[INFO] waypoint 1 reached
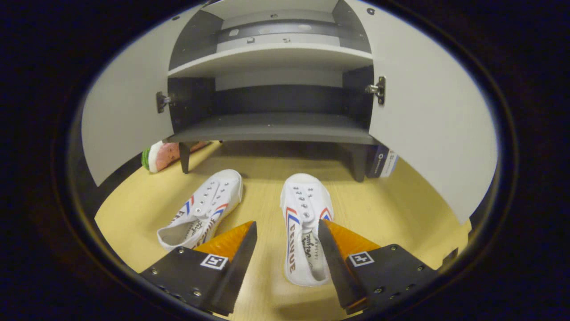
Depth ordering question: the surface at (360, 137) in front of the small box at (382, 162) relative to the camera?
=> yes
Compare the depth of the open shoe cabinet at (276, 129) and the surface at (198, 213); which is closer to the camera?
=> the surface at (198, 213)
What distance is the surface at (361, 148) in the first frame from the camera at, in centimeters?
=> approx. 25.9 cm
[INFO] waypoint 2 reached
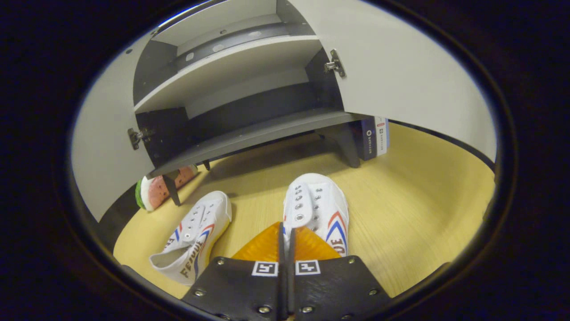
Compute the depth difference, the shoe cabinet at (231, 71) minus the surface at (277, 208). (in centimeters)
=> approx. 4.1 cm
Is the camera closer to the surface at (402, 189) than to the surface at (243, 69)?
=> yes
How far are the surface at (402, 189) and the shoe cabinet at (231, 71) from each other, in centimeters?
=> approx. 44.2 cm
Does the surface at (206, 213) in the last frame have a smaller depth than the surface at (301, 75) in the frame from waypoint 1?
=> yes
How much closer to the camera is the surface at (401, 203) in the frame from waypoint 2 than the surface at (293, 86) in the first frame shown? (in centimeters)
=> 27.7 cm
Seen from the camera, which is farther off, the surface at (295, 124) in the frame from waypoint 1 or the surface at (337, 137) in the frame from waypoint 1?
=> the surface at (295, 124) in the frame from waypoint 1
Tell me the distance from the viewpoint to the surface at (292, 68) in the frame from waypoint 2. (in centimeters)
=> approx. 37.1 cm
